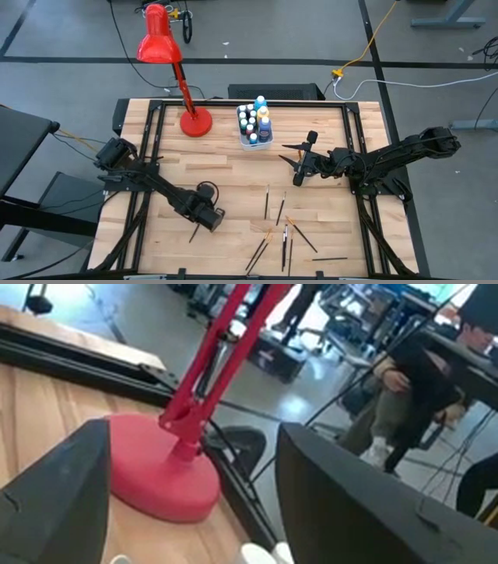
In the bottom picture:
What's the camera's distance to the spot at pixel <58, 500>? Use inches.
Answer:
2.8 inches
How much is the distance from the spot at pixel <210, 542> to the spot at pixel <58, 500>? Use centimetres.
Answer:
48.4 centimetres
